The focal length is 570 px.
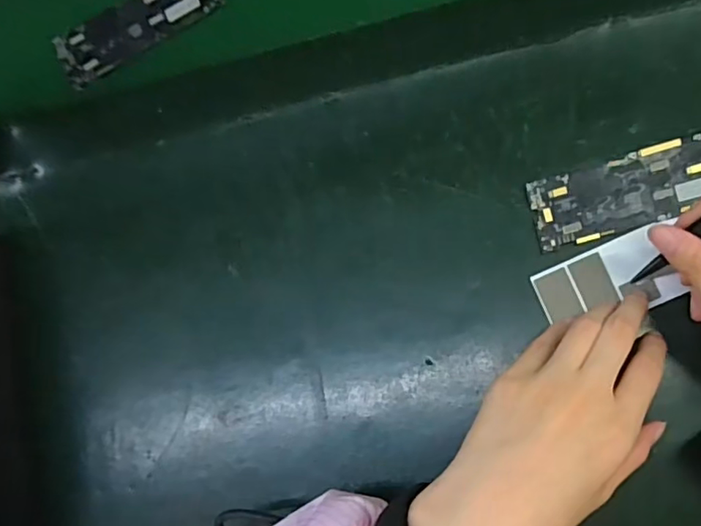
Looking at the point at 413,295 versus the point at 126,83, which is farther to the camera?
the point at 126,83

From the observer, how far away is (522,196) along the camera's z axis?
341 millimetres

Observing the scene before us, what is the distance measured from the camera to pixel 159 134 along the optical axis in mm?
424

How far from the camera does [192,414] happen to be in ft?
1.233

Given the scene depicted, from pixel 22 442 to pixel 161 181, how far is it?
0.190 metres

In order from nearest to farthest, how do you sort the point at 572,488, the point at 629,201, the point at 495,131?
the point at 572,488 < the point at 629,201 < the point at 495,131

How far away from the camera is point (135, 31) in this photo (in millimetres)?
447

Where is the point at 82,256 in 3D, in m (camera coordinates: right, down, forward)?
(-0.174, 0.000, 0.422)

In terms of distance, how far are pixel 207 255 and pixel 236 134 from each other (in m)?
0.082

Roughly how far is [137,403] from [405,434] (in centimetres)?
17.7

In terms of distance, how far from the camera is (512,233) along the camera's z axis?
0.339 m

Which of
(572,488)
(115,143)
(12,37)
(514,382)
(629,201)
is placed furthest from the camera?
(12,37)

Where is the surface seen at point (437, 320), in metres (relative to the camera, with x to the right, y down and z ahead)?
(0.055, 0.036, 0.342)

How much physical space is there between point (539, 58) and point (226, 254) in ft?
0.771

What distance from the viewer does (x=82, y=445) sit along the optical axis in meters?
0.397

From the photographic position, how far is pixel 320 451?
0.347 metres

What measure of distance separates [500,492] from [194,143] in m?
0.302

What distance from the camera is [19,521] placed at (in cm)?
36.8

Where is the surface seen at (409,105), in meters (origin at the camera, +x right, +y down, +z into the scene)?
(0.041, -0.097, 0.376)

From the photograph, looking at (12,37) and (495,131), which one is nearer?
(495,131)

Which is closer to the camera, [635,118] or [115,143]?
[635,118]

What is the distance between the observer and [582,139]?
0.339 metres

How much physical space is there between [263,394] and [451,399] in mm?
120
